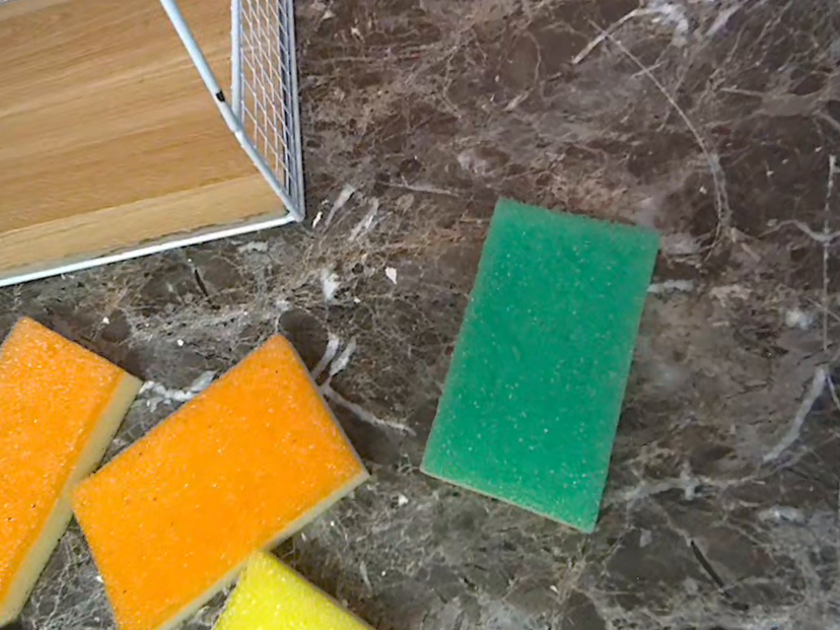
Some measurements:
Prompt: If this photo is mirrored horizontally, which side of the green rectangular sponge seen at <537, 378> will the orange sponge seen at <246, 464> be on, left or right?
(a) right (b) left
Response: a

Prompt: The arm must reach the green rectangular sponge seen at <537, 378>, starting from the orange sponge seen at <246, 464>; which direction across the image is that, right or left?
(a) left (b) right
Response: b

